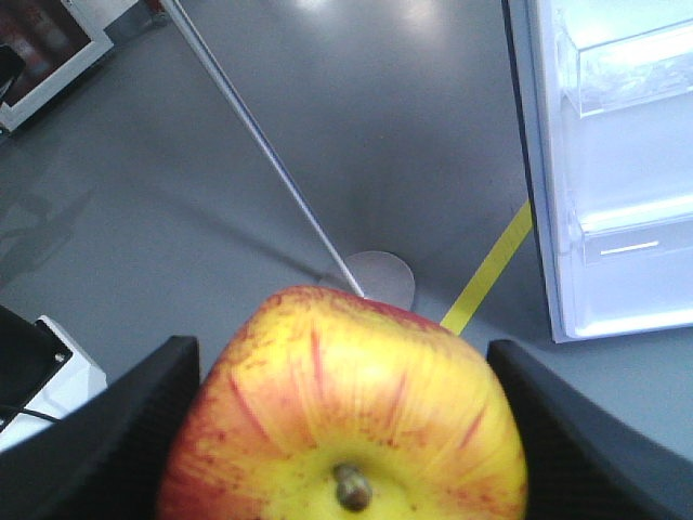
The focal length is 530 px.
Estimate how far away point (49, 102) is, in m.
3.013
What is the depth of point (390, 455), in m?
0.087
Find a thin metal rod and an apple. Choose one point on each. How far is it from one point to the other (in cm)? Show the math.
Thin metal rod: at (271, 152), depth ≈ 103.4 cm
Apple: at (342, 406), depth ≈ 8.7 cm
Offset across the image ≈ 24.6 cm
Depth offset = 103.4 − 8.7 = 94.7 cm
Straight-line distance = √(offset across the image² + depth offset²) = √(24.6² + 94.7²) = 97.8 cm
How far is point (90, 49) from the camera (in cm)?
285.5
